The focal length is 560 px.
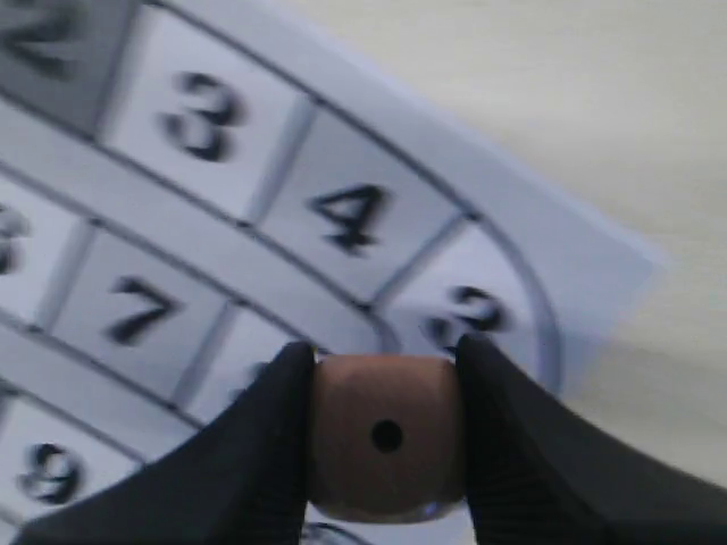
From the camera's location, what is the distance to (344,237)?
0.534ft

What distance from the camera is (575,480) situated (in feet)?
0.208

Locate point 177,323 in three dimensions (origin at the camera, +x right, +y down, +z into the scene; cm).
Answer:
(-5.6, 2.2, 17.2)

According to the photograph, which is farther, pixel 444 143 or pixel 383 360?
pixel 444 143

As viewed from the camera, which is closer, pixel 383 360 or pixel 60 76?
pixel 383 360

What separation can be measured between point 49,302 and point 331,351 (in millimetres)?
87

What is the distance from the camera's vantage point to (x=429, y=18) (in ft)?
0.491

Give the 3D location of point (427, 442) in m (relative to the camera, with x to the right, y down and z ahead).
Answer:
(0.012, 0.034, 0.100)

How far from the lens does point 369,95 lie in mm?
154

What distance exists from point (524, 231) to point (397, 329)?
4.7cm

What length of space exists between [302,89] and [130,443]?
12.5 centimetres

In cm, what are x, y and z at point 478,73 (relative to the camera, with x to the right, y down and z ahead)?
(3.1, -4.8, 15.2)

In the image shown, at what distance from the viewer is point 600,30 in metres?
0.149

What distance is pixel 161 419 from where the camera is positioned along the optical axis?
17.9 cm

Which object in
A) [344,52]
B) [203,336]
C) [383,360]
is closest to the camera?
[383,360]

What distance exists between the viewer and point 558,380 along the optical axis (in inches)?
6.62

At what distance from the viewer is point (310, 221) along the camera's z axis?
6.39 inches

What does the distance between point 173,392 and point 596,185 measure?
14.1 centimetres

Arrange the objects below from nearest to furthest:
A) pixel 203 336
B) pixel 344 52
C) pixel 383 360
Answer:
pixel 383 360, pixel 344 52, pixel 203 336

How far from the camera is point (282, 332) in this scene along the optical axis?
17.0cm

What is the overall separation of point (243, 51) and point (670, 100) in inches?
4.56

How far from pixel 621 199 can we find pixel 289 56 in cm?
10.0
